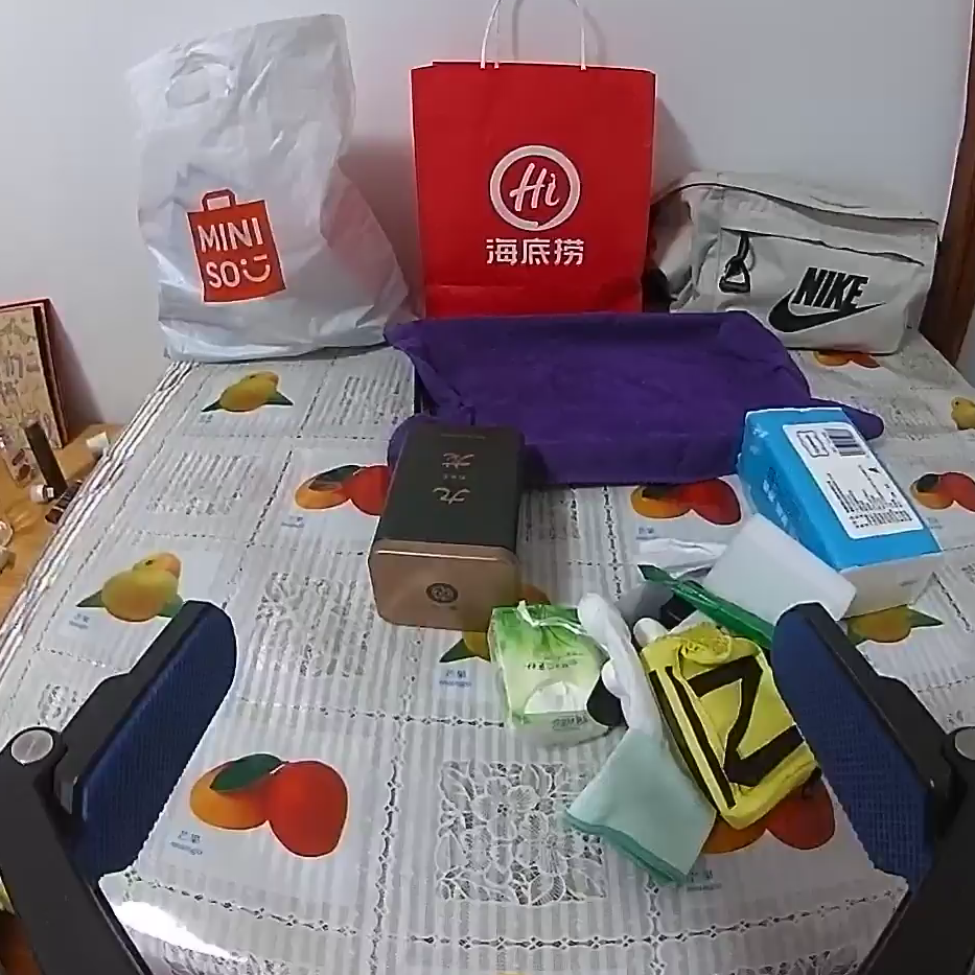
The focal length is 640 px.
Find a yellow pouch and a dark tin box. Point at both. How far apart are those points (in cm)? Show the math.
Yellow pouch: at (732, 718), depth ≈ 26.9 cm
Dark tin box: at (455, 525), depth ≈ 34.8 cm
Difference across the image ≈ 15.9 cm
Depth difference = 34.8 − 26.9 = 7.9 cm
Straight-line distance = √(difference across the image² + depth difference²) = √(15.9² + 7.9²) = 17.8 cm
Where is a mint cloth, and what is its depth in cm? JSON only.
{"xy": [637, 796], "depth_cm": 25.2}
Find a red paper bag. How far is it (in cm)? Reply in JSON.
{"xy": [533, 190], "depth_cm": 58.2}
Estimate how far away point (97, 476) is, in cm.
46.3
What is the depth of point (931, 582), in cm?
38.3
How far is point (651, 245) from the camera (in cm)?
67.0
